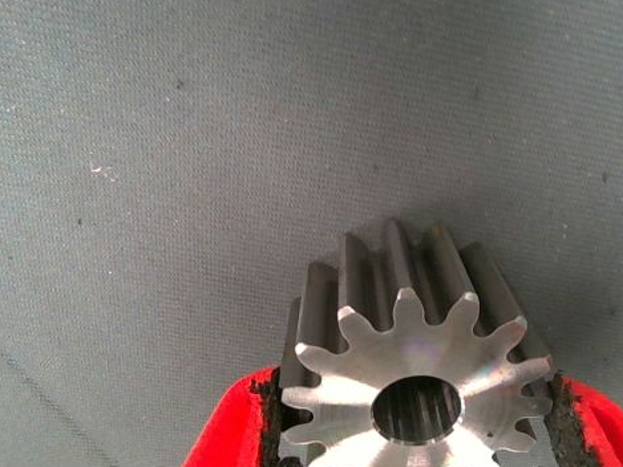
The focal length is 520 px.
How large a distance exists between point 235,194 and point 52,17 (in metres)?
0.04

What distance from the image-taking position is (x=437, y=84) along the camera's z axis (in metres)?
0.09

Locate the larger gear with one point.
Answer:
[416, 381]

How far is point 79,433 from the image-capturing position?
13.8 cm

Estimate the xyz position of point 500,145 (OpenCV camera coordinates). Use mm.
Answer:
(36, -17, 98)

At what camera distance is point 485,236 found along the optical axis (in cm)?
10.9

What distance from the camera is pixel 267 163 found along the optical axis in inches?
4.14

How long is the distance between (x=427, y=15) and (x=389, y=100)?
15mm

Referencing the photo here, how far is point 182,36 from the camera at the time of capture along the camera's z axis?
9.6 centimetres

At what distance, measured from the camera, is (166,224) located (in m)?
0.11

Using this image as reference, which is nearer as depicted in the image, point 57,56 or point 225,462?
point 225,462

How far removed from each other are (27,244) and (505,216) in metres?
0.10

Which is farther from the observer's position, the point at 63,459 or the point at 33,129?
the point at 63,459

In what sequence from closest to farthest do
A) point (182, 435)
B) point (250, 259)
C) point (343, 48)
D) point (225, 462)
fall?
point (225, 462)
point (343, 48)
point (250, 259)
point (182, 435)

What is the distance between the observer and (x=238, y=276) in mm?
116

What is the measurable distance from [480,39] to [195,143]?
56mm

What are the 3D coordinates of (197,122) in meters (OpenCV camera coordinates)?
(-0.021, -0.021, 0.102)

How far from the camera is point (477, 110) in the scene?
96 mm
